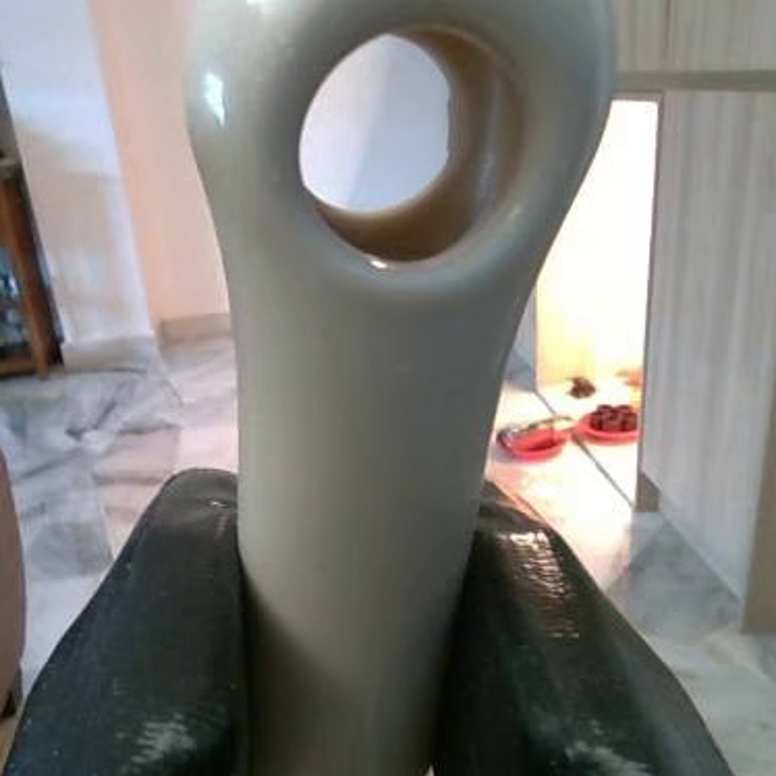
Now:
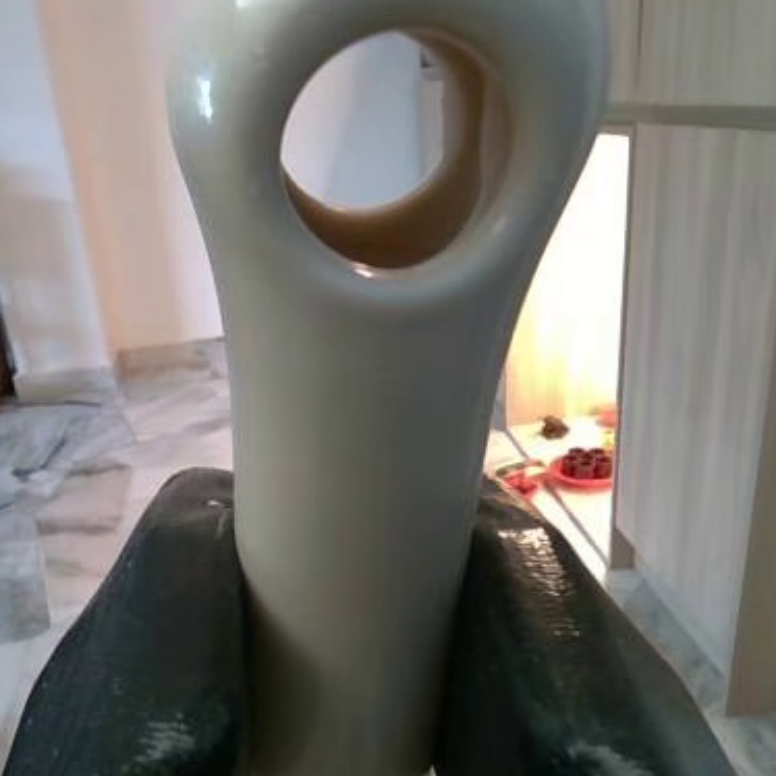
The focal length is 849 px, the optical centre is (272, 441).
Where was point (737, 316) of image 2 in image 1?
[755, 264]
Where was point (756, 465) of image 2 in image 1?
[771, 399]
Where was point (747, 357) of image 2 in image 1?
[764, 301]
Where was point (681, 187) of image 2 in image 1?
[706, 150]
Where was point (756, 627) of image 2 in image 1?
[769, 550]
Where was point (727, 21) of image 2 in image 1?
out of view
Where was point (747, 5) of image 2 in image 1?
out of view
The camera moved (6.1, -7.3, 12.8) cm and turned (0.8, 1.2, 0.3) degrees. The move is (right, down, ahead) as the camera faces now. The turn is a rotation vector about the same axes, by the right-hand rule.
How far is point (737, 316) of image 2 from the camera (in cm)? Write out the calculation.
Match in image 1: (755, 264)
Lens distortion: small
Without the rotation = (755, 264) rotated by (-0.8, -1.2, -0.3) degrees = (730, 276)
Shift in y = 276 - 316 = -40 px
Pixels from centre = 276 - 441 = -165 px
Depth = (focal length * move down - pixels from centre * move ahead) / shift = (849 * (-7.3) - (-165) * 12.8) / (-40) = (-6197.7 - (-2112)) / (-40) = -4085.7 / (-40) = 102.1 cm
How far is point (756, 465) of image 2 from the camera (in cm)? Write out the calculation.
Match in image 1: (771, 399)
Lens distortion: small
Without the rotation = (771, 399) rotated by (-0.8, -1.2, -0.3) degrees = (747, 409)
Shift in y = 409 - 465 = -56 px
Pixels from centre = 409 - 441 = -32 px
Depth = (focal length * move down - pixels from centre * move ahead) / shift = (849 * (-7.3) - (-32) * 12.8) / (-56) = (-6197.7 - (-409.6)) / (-56) = -5788.1 / (-56) = 103.4 cm
